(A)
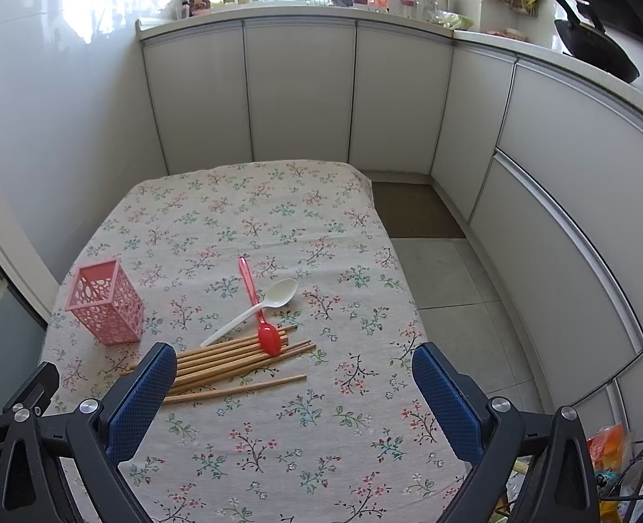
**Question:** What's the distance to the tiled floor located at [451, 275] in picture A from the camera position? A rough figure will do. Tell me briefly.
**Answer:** Approximately 90 centimeters.

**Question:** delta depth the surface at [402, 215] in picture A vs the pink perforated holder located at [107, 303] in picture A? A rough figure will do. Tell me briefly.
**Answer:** Around 87 centimeters deeper.

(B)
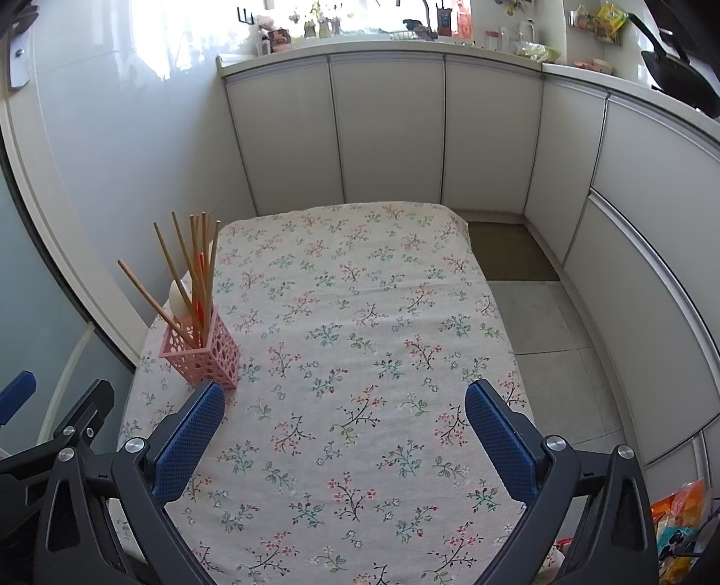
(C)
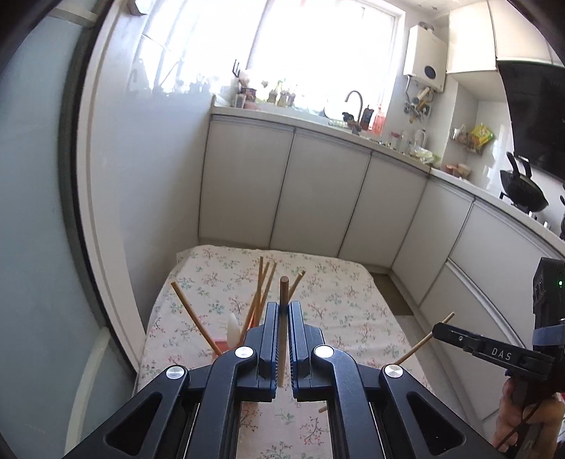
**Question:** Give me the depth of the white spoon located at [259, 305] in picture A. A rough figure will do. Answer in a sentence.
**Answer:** I'd estimate 38 centimeters.

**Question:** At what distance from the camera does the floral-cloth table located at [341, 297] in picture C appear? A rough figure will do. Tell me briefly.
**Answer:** Looks like 60 centimeters.

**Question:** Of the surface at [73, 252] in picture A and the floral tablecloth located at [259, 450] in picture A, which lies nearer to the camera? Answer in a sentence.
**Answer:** It's the floral tablecloth located at [259, 450] in picture A.

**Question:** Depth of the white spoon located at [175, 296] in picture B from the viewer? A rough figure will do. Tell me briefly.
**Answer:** 31 centimeters from the camera.

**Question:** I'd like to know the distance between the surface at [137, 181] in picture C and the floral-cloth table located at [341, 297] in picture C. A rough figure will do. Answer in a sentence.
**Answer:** The distance is about 63 centimeters.

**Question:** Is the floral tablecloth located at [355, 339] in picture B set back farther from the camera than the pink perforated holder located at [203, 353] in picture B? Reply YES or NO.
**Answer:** YES

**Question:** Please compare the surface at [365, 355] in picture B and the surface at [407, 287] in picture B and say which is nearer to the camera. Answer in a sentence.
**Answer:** It's the surface at [365, 355] in picture B.

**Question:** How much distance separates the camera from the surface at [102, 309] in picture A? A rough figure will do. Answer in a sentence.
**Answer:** I'd estimate 26 centimeters.

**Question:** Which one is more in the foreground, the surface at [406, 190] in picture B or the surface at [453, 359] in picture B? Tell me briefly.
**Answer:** the surface at [453, 359] in picture B

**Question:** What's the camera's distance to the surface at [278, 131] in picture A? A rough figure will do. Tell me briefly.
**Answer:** 103 centimeters or so.

